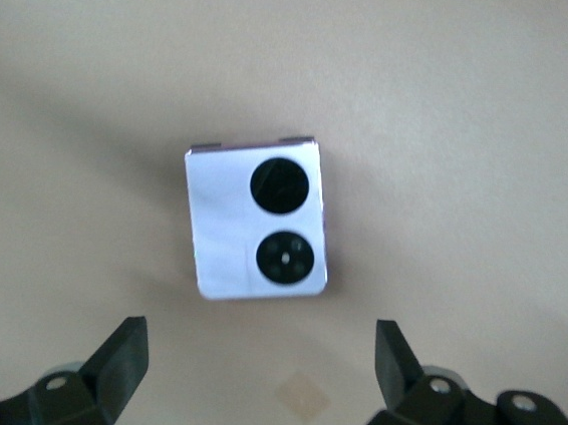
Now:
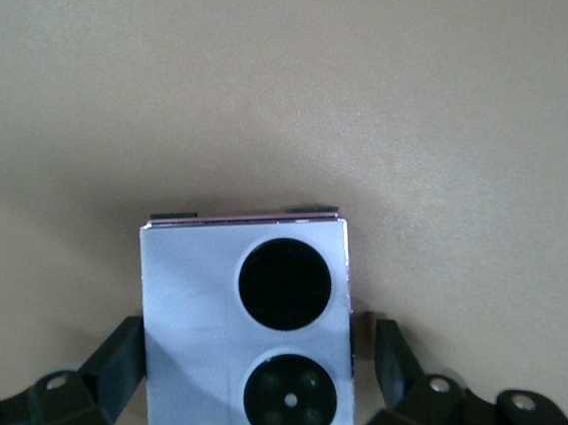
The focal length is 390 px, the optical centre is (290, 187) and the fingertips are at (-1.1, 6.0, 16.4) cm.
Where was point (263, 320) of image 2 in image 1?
[266, 209]
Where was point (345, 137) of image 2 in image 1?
[319, 89]
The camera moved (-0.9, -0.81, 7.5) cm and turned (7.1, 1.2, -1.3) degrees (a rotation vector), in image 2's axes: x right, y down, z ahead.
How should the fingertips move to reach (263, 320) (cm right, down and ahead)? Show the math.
In image 1: (266, 209)
Lens distortion: small
With the camera's turn undone = (266, 209) rotated by (-7.1, -1.2, 1.3) degrees = (256, 257)
Disparity in y = 257 − 320 = -63 px
Pixels from centre = 257 − 187 = 70 px
Depth = (focal length × move down − pixels from centre × move ahead) / disparity = (390 × (-0.81) − 70 × 7.5) / (-63) = (-315.9 − 525) / (-63) = -840.9 / (-63) = 13.3 cm
Right of the camera = (x − centre x) × depth / focal length = (263 − 290) × 13.3 / 390 = -0.9 cm
Down from the camera = (y − centre y) × depth / focal length = (320 − 187) × 13.3 / 390 = 4.5 cm
From the fingertips = (right, down, depth) − fingertips = (-0.9, 4.5, 13.3) − (-1.1, 6.0, 16.4) = (0.2, -1.5, -3.1) cm
Between the fingers? maybe
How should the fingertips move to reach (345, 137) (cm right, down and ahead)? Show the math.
In image 1: (319, 89)
Lens distortion: small
With the camera's turn undone = (319, 89) rotated by (-7.1, -1.2, 1.3) degrees = (312, 140)
Disparity in x = 312 − 345 = -33 px
Pixels from centre = 312 − 290 = 22 px
Depth = (focal length × move right − pixels from centre × move ahead) / disparity = (390 × (-0.9) − 22 × 7.5) / (-33) = (-351 − 165) / (-33) = -516 / (-33) = 15.6 cm
Right of the camera = (x − centre x) × depth / focal length = (345 − 290) × 15.6 / 390 = 2.2 cm
Down from the camera = (y − centre y) × depth / focal length = (137 − 187) × 15.6 / 390 = -2.0 cm
From the fingertips = (right, down, depth) − fingertips = (2.2, -2.0, 15.6) − (-1.1, 6.0, 16.4) = (3.3, -8.0, -0.8) cm
Between the fingers? no
